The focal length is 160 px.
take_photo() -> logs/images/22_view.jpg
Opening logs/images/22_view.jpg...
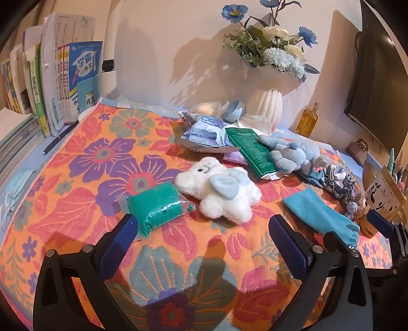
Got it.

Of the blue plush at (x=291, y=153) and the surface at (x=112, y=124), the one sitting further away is the surface at (x=112, y=124).
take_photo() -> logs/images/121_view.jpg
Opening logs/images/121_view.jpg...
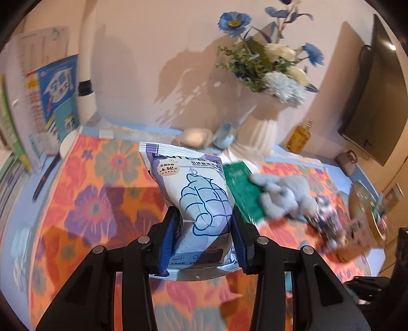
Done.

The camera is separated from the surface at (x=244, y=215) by 23.4 cm.
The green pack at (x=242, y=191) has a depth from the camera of 26.6 cm.
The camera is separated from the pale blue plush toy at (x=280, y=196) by 24.6 cm.
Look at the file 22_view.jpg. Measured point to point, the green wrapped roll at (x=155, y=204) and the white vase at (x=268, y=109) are 30.7 cm apart.
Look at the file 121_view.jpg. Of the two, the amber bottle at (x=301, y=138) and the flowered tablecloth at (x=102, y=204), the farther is the amber bottle.
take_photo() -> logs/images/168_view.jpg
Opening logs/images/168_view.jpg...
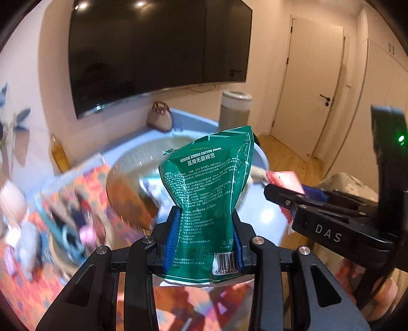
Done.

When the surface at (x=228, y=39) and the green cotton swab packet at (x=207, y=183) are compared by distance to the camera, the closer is the green cotton swab packet at (x=207, y=183).
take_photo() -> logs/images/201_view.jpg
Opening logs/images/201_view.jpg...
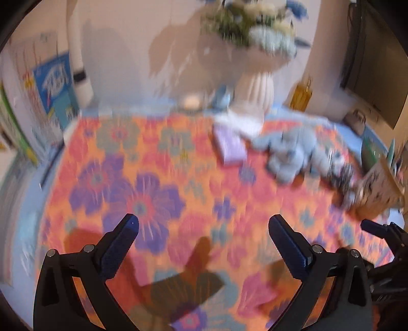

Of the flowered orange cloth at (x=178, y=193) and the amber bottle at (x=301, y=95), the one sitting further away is the amber bottle.
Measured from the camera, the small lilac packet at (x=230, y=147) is 24.8 cm away.
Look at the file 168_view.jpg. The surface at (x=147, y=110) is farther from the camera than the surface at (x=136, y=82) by 19.5 cm.
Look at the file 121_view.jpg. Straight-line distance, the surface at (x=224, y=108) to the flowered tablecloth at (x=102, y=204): 35.6 cm.
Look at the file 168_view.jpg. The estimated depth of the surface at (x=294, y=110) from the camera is 189.6 cm.
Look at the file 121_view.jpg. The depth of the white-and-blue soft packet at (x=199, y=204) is 9.9 cm.
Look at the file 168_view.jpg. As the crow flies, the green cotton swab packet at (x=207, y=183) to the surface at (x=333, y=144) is 248.6 cm.
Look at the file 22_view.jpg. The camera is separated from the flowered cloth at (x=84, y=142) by 22.2 cm.
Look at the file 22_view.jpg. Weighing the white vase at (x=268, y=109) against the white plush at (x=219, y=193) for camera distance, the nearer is the white plush.
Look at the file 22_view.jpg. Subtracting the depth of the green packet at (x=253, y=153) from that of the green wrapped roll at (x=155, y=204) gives -10.5 cm.
